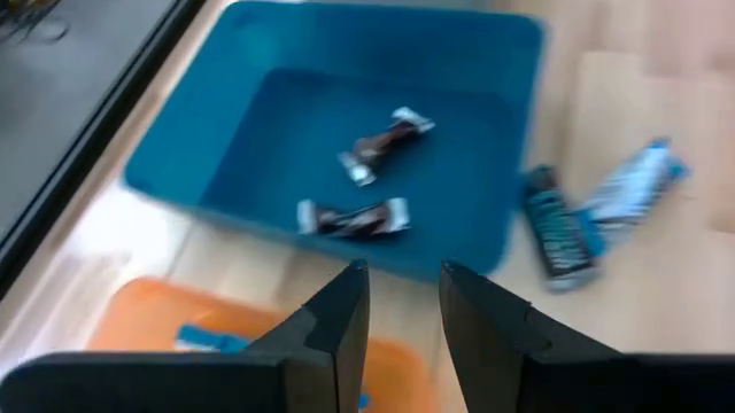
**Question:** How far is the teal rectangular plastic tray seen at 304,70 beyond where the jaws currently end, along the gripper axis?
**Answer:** 11.0 in.

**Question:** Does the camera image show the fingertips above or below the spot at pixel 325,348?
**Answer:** Above.

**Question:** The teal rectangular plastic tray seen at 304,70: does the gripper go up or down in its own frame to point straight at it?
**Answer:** Up.

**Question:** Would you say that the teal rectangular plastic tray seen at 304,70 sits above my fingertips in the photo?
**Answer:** Yes.

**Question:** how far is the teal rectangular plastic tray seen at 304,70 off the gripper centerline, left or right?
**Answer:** 2.9 in to the left.

